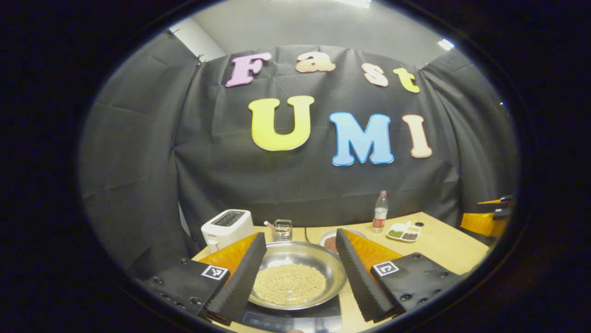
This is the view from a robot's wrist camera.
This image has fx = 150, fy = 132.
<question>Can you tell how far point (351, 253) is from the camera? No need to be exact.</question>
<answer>About 88 mm.</answer>
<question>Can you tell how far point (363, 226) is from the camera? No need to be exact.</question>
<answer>About 661 mm.</answer>
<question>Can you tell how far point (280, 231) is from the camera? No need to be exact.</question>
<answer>About 589 mm.</answer>
